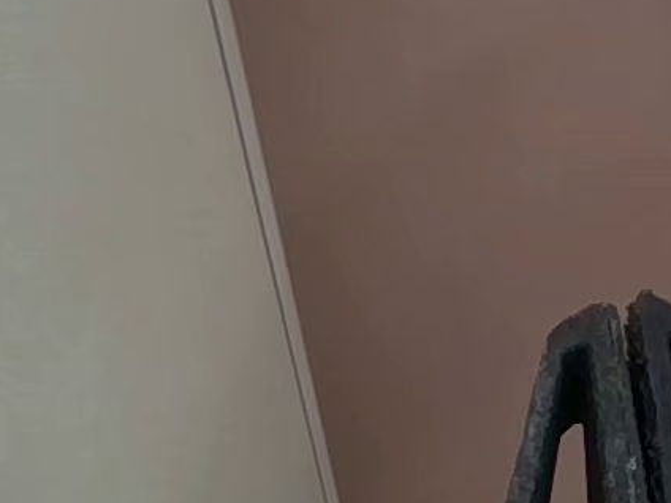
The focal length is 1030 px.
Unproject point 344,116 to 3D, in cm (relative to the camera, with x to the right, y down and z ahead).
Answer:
(0.9, -7.9, 63.0)

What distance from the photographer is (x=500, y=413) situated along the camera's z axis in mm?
702

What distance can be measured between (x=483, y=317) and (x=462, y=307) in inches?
0.60

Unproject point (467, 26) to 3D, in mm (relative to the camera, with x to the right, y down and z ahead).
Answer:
(77, -126, 589)

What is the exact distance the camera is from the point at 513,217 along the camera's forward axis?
63.4cm

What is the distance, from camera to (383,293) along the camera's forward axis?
2.232ft

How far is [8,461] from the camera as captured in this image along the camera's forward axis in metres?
0.308

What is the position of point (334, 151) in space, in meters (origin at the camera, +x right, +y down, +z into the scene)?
(0.004, -0.060, 0.642)

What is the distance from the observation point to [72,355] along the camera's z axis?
13.76 inches

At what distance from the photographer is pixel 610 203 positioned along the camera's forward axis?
0.615 meters

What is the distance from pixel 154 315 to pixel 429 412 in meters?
0.344

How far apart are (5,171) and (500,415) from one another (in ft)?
1.496

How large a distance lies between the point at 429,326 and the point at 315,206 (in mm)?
109

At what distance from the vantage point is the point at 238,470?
0.485 meters

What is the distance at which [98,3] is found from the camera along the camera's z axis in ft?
1.290

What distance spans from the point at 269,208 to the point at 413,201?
0.361ft

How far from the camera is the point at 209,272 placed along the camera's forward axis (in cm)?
47.8
